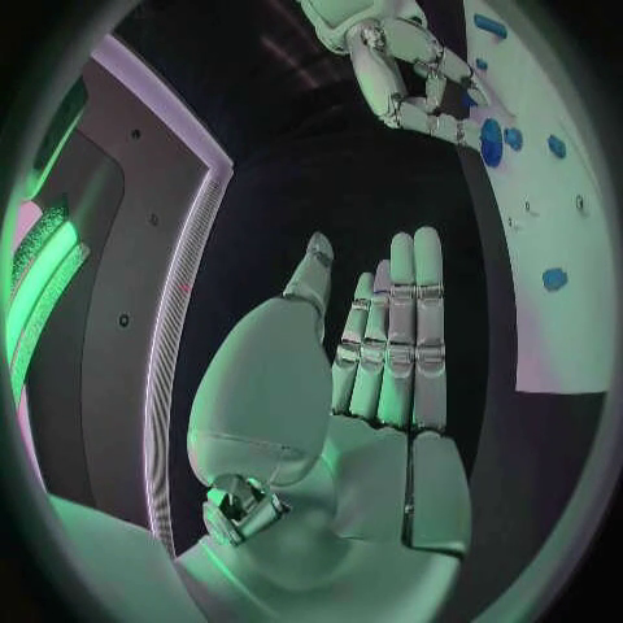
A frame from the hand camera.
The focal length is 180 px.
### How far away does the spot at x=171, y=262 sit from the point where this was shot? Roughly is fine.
Approx. 1.14 m

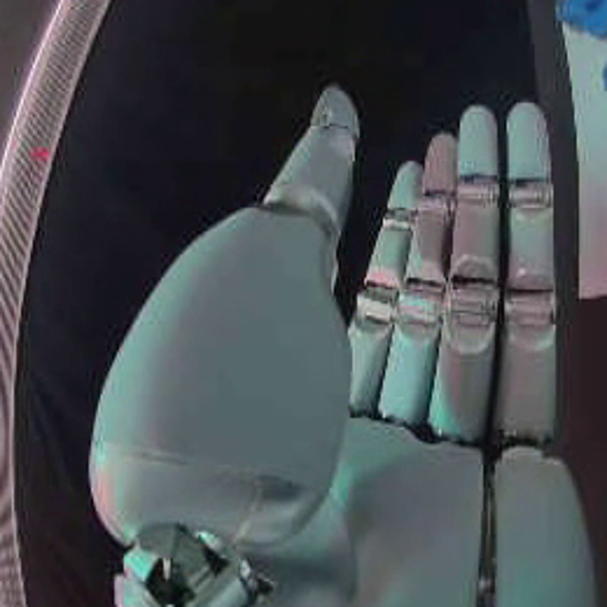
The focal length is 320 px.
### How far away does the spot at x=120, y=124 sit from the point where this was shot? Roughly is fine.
Approx. 1.03 m

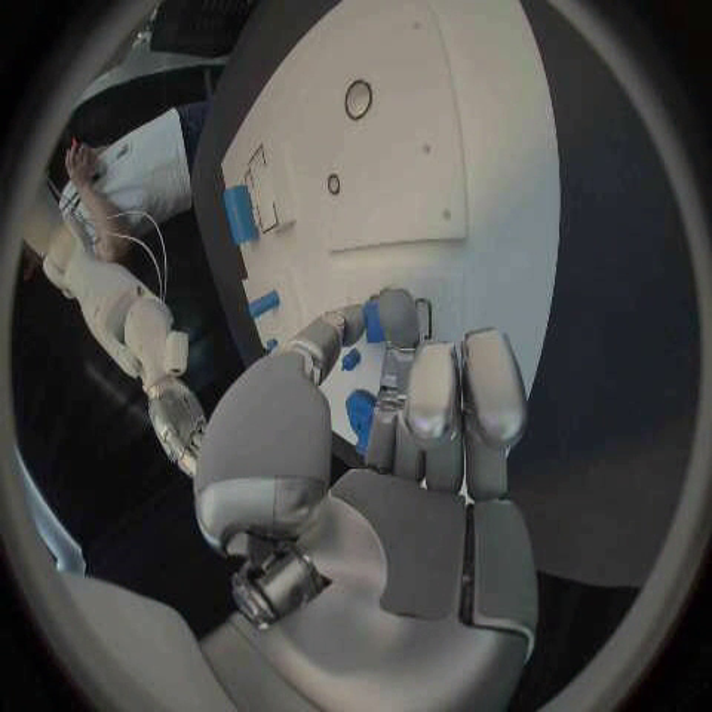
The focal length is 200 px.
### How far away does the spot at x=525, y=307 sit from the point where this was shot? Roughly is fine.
Approx. 0.09 m

